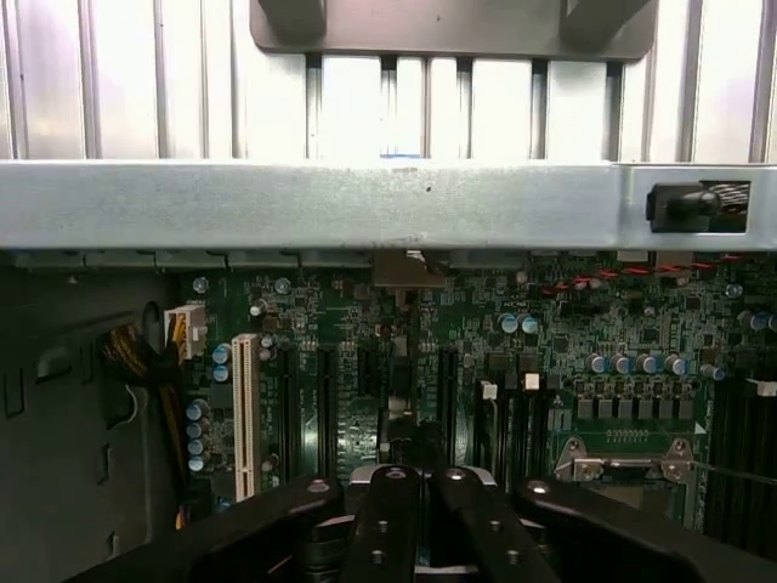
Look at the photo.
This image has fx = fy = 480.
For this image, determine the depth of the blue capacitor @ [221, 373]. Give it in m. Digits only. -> 0.238
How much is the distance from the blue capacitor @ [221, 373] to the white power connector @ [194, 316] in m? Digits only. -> 0.032
